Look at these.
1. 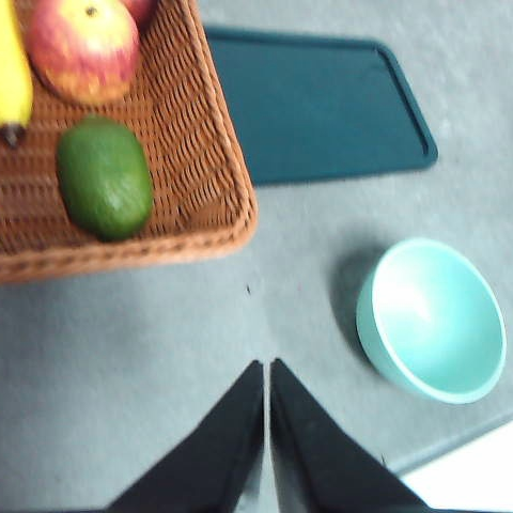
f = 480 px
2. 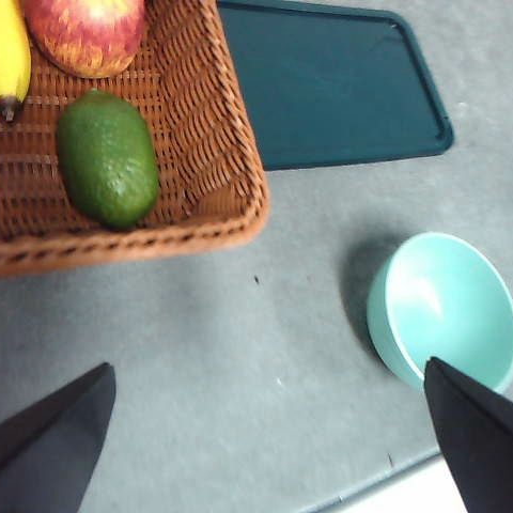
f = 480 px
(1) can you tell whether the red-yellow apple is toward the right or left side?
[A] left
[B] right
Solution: A
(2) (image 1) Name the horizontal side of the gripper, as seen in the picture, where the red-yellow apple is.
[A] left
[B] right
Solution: A
